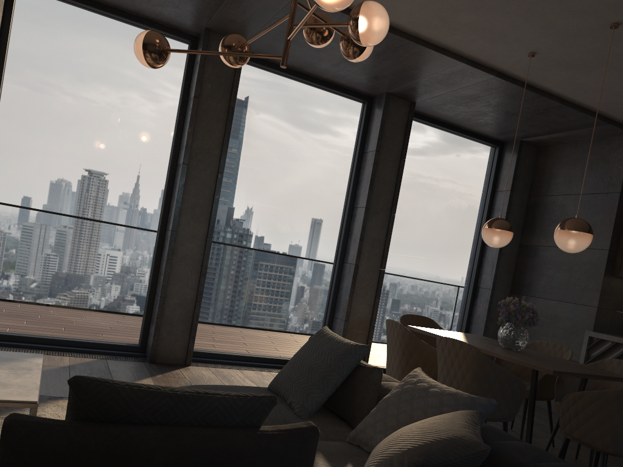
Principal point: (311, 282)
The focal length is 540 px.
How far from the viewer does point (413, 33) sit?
4.22m

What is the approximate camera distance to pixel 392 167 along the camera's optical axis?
570 centimetres

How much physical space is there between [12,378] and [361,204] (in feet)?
12.6

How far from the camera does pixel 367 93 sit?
5699 millimetres

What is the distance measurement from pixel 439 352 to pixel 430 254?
3.10 metres

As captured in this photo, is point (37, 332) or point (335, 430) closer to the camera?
point (335, 430)

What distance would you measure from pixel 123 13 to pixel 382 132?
2.67m

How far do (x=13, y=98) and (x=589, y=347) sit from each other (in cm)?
577

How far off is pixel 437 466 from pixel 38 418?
1123 mm

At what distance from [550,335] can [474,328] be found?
0.91m

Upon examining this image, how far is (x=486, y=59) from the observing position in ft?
14.7

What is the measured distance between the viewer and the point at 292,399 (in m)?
2.75

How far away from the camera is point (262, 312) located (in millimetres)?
5546

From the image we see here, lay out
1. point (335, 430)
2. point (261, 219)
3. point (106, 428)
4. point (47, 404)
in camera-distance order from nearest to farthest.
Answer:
point (106, 428), point (335, 430), point (47, 404), point (261, 219)

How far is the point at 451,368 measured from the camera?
3.32 meters

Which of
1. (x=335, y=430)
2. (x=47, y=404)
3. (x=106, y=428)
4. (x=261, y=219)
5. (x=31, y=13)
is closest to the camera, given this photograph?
(x=106, y=428)

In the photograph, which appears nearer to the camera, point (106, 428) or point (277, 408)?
point (106, 428)

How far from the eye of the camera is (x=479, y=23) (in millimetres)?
3880

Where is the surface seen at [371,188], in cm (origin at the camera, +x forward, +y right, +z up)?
(558, 62, 98)

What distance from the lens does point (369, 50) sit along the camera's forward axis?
2.94 meters

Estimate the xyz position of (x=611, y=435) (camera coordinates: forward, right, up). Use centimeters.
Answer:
(294, 164, -83)

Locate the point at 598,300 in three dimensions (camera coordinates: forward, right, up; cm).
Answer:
(553, 295, -18)

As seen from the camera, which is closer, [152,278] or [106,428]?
[106,428]
